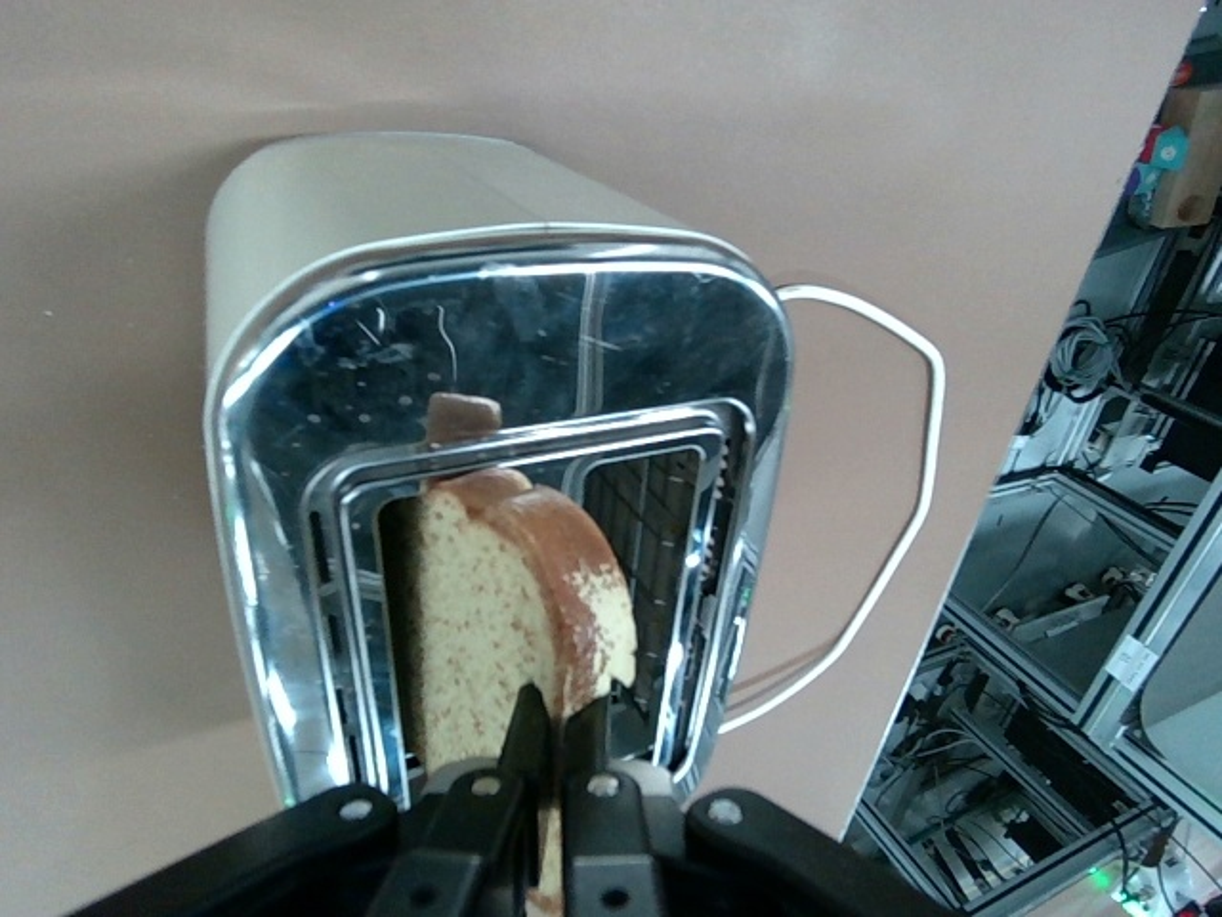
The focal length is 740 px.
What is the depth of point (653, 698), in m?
0.27
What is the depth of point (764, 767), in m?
0.69
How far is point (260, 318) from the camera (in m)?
0.15
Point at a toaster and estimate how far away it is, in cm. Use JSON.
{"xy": [392, 268], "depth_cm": 14.9}
